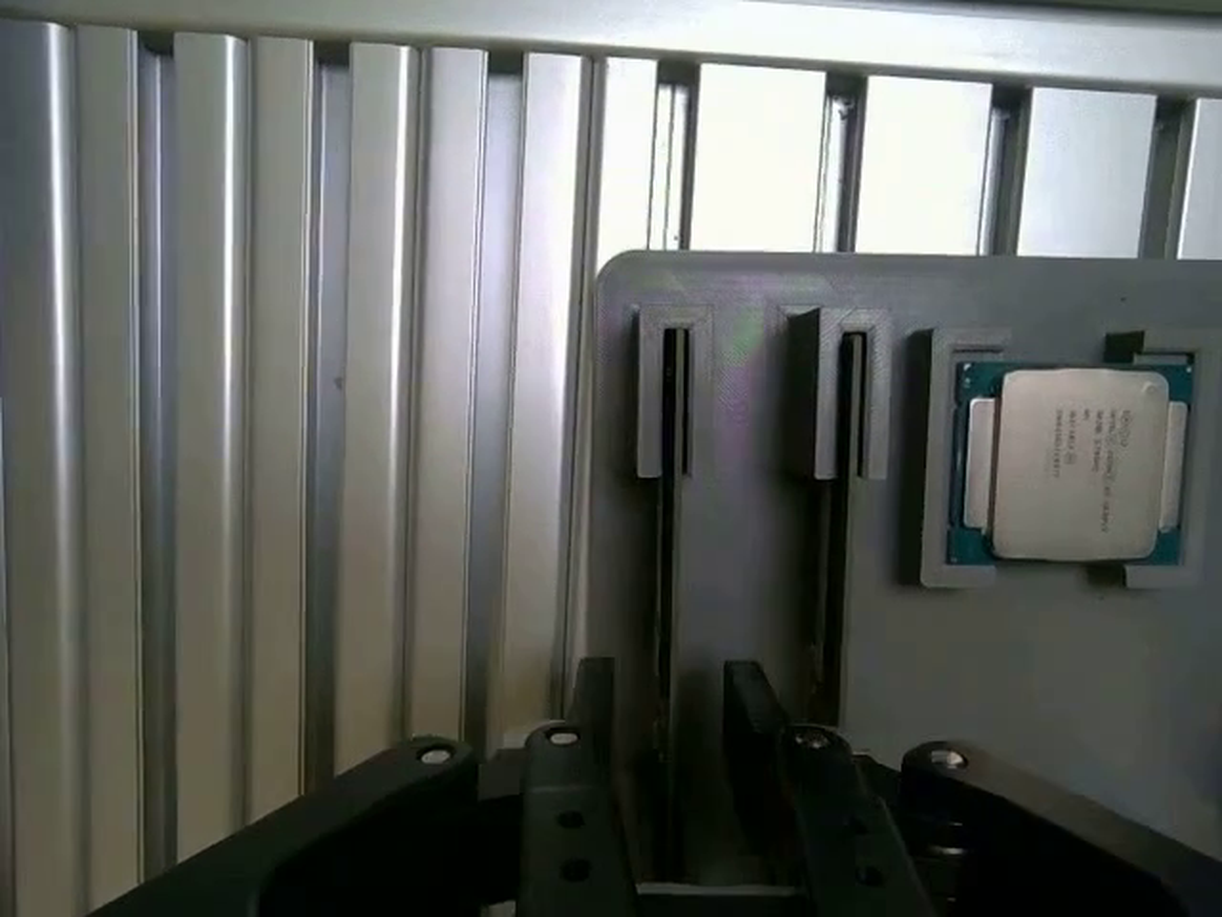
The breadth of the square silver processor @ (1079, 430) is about 3.8 centimeters.
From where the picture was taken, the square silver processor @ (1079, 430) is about 16.2 centimeters away.
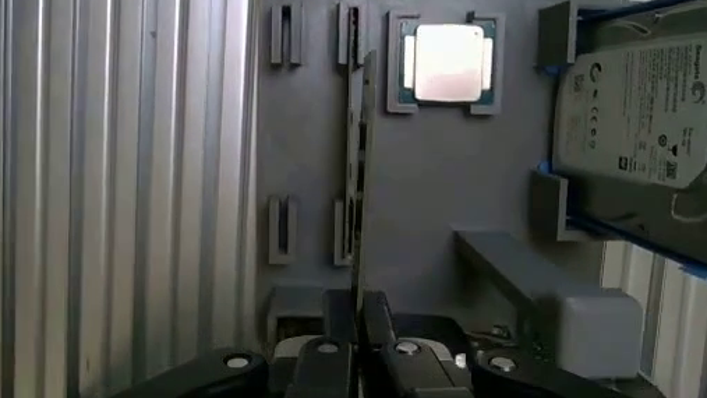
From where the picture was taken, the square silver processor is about 30.3 centimeters away.
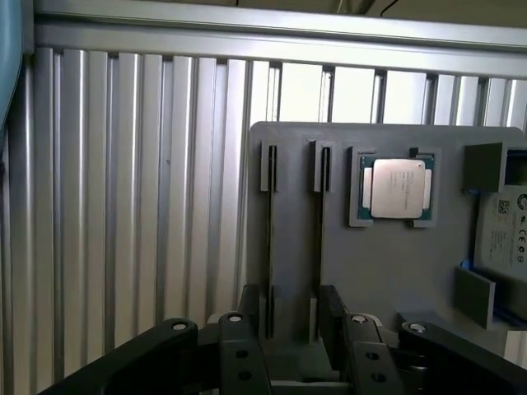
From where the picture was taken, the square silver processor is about 22.9 centimeters away.
